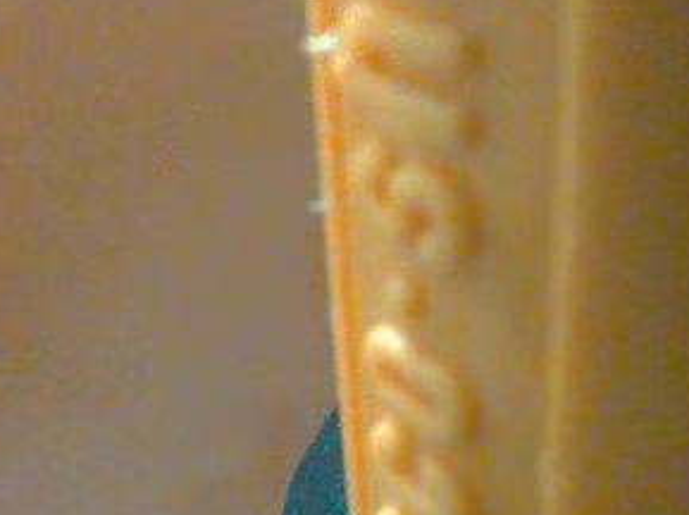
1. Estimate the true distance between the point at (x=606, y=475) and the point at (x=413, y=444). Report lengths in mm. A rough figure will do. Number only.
14
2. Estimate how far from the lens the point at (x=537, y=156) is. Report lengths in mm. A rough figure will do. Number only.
50
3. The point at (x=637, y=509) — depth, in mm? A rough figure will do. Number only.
57
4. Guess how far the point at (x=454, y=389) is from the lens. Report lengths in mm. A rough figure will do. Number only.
60
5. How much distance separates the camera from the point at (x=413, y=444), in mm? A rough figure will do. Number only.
65
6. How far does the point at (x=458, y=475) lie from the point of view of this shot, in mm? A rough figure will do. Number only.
63
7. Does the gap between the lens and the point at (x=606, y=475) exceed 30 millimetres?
yes
